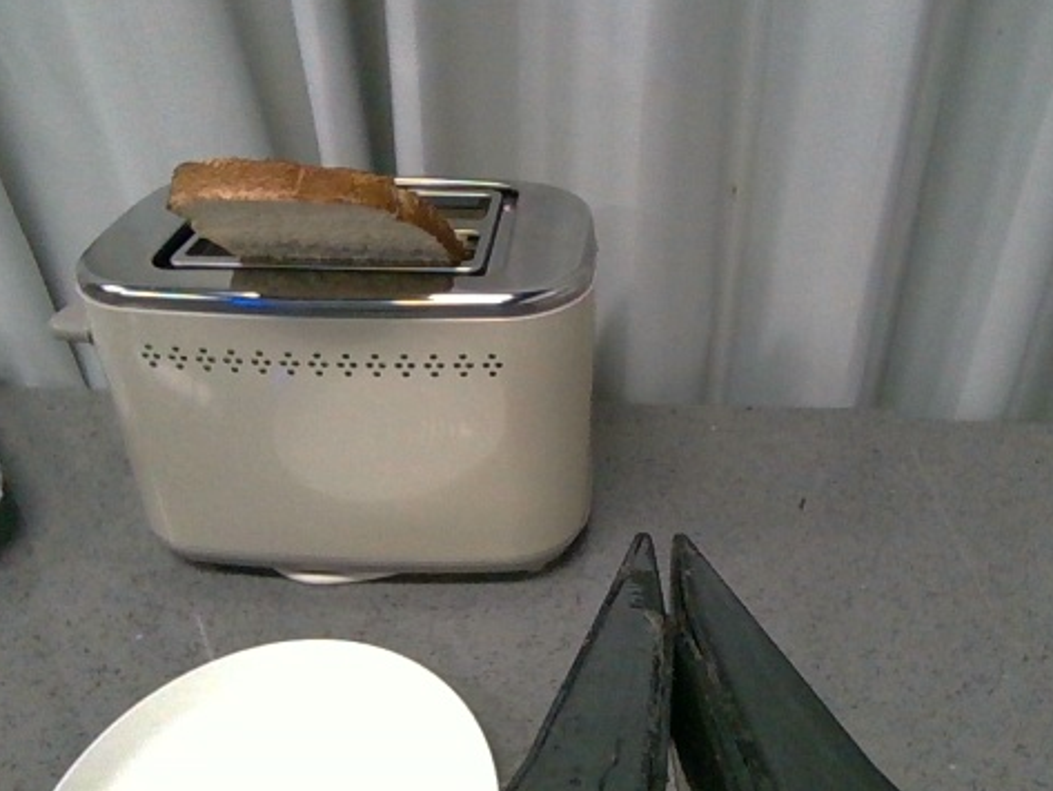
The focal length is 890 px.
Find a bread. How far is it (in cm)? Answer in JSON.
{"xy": [274, 212], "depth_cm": 34.6}
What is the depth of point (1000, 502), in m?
0.552
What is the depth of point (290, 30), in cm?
54.8
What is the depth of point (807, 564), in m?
0.503
